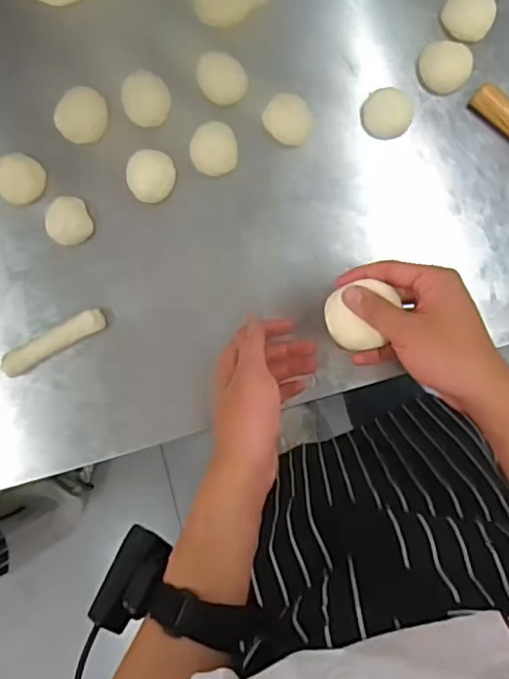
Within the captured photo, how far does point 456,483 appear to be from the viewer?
25.50 inches

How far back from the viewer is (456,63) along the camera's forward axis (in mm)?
582

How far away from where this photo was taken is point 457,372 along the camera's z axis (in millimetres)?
444

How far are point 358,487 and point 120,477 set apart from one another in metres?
0.929

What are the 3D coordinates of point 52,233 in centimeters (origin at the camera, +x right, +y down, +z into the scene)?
(-20.4, -10.7, 61.2)

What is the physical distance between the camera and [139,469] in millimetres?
1531

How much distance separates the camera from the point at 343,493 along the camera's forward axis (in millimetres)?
680

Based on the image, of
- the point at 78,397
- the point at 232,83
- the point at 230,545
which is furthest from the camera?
the point at 78,397

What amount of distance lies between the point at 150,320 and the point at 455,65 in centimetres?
40.1

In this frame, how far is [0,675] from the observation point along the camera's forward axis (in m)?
1.636

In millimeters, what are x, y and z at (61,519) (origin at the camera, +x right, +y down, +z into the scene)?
(-424, 395, 1364)

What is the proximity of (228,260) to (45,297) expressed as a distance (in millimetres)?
202

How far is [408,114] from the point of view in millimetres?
601

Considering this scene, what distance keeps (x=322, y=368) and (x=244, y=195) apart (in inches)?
7.83

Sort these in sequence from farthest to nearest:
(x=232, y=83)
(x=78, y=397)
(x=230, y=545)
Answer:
(x=78, y=397)
(x=232, y=83)
(x=230, y=545)

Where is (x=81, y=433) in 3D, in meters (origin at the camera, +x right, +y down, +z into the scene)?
(-0.192, 0.104, 0.683)

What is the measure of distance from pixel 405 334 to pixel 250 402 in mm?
128

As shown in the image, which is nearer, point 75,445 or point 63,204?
point 63,204

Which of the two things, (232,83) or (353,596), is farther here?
(232,83)

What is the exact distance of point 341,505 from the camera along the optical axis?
64.8 cm

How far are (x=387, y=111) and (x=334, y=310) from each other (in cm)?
24.8

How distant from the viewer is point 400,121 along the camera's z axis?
1.979 feet

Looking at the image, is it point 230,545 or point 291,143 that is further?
point 291,143
